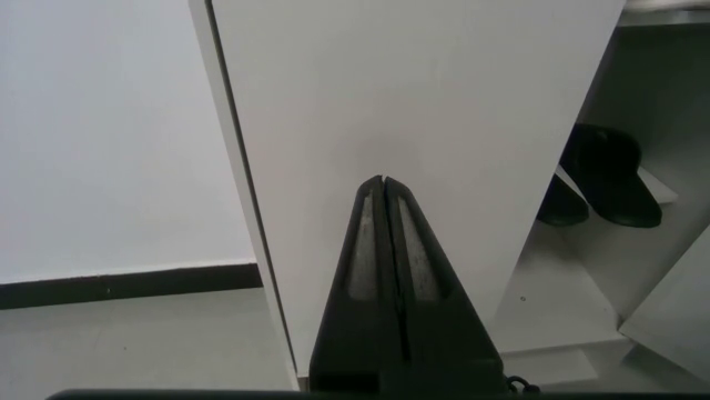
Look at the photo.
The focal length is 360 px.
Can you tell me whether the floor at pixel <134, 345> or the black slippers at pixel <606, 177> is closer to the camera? the black slippers
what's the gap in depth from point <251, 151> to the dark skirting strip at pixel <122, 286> 46.5 centimetres
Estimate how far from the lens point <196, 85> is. 46.5 centimetres
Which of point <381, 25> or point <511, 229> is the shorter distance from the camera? point <381, 25>
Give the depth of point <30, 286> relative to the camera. 65.3 centimetres
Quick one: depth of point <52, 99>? 46.2 centimetres
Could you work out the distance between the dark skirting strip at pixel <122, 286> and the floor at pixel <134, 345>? 11.3 centimetres
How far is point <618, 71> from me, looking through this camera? 48.3 centimetres
